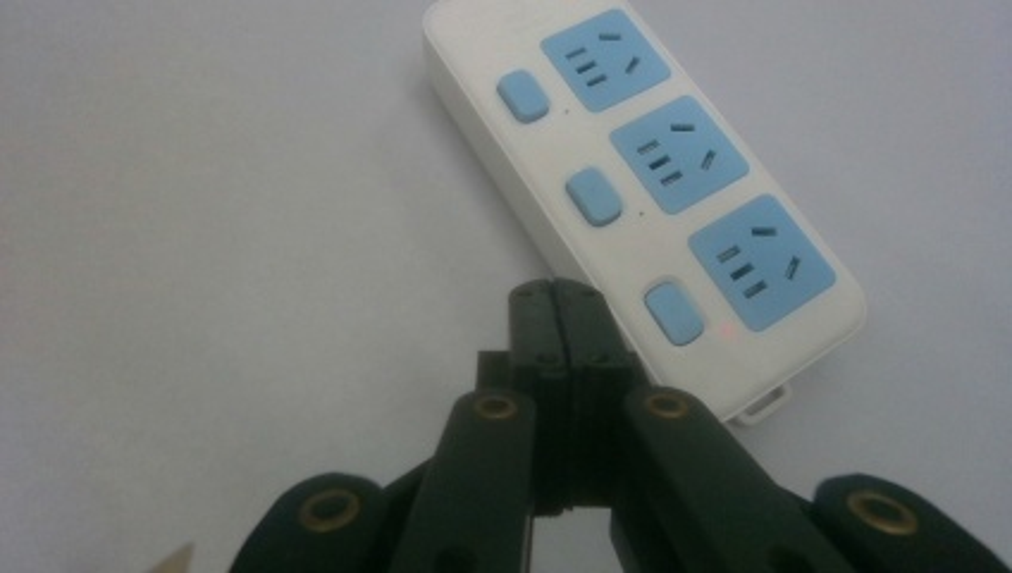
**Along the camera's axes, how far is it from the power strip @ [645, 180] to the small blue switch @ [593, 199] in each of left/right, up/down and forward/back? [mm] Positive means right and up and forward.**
[-17, -7, -5]

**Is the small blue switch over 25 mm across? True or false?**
false

